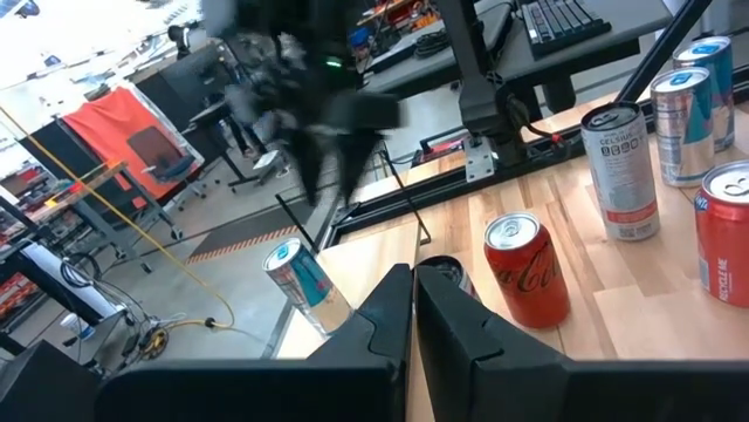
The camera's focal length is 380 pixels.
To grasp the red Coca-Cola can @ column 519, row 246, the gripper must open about 61 mm.
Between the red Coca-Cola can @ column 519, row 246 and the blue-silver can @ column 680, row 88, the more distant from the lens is the blue-silver can.
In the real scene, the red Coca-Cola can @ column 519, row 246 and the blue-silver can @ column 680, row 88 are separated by 272 mm, point to point.
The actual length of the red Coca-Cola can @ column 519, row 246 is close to 128 mm.
